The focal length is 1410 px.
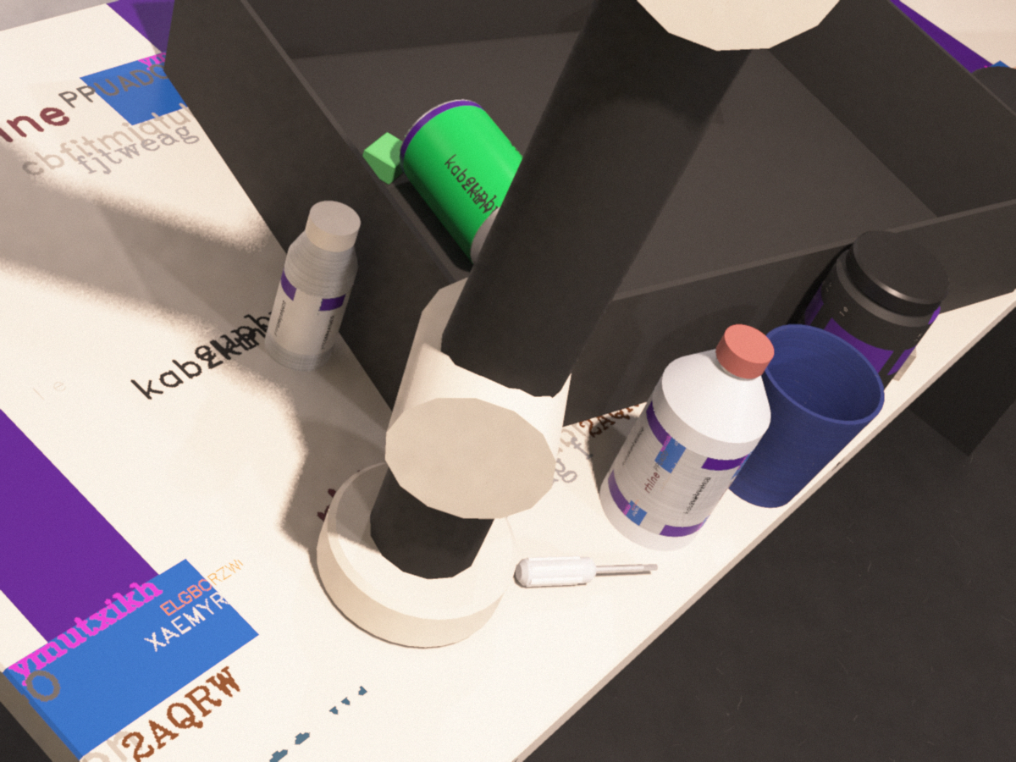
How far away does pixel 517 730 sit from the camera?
0.754m

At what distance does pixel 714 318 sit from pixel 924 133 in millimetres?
422

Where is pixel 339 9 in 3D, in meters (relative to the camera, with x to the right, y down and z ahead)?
(-0.131, -0.289, 1.094)

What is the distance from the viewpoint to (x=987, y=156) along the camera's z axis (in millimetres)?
1186

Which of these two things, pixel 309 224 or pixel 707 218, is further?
pixel 707 218

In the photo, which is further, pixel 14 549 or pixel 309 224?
pixel 309 224

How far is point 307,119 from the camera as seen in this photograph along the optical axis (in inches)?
35.05

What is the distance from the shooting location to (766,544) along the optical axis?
84.48 inches

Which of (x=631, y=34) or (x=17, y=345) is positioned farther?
(x=17, y=345)

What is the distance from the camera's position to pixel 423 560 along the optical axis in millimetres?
749

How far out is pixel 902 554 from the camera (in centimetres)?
222.4

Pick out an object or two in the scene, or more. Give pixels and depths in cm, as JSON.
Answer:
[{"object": "block", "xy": [384, 157], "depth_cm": 102.6}]

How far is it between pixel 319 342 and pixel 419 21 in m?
0.393

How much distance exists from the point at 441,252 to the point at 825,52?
501mm

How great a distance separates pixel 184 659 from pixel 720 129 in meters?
0.716

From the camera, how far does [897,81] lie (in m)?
1.243

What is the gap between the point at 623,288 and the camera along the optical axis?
1.036 m

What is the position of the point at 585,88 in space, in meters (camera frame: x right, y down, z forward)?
(0.030, -0.115, 0.552)
